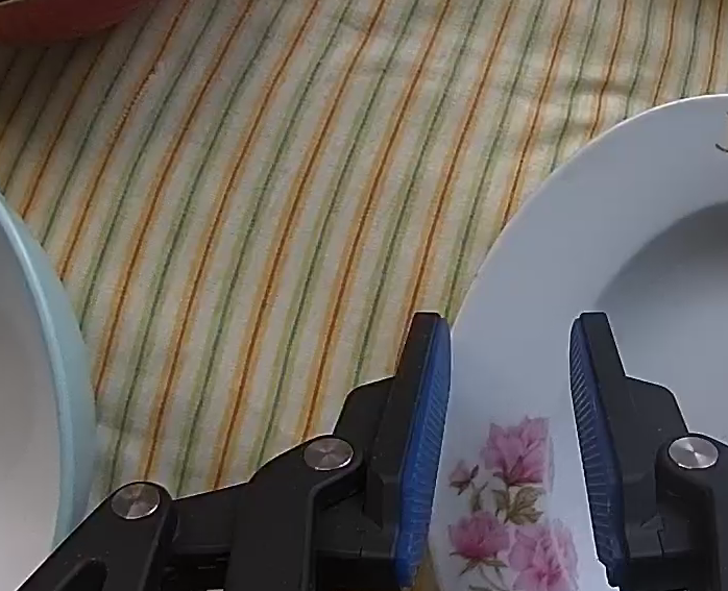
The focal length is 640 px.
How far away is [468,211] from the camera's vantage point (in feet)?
0.561

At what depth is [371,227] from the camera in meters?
0.168

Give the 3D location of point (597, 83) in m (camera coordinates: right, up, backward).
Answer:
(0.070, 0.063, -0.177)

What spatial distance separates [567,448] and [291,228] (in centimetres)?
8.8

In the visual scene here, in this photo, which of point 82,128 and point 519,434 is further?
point 82,128

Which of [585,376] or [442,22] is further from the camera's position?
[442,22]

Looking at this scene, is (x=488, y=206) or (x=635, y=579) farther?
(x=488, y=206)

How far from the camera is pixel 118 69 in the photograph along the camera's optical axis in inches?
6.54

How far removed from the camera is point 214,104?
0.551ft

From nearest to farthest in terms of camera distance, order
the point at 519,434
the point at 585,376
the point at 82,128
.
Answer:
1. the point at 585,376
2. the point at 519,434
3. the point at 82,128

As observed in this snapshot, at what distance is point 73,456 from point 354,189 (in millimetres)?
101

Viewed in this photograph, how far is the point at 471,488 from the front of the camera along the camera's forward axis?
138 millimetres

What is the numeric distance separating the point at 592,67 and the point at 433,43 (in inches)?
1.98

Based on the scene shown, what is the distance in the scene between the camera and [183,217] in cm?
16.4

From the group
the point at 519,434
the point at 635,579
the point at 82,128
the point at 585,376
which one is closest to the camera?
the point at 635,579

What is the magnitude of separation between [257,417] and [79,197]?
0.242ft

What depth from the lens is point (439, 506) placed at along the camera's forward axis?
136 millimetres

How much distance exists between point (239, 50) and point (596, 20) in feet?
0.364

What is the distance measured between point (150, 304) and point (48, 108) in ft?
0.207

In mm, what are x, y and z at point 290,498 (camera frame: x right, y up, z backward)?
(-10, -26, -79)

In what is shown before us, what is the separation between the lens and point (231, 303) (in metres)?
0.163

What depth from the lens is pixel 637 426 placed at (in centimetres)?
8.5

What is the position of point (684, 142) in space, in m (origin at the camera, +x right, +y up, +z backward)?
(0.084, 0.039, -0.151)
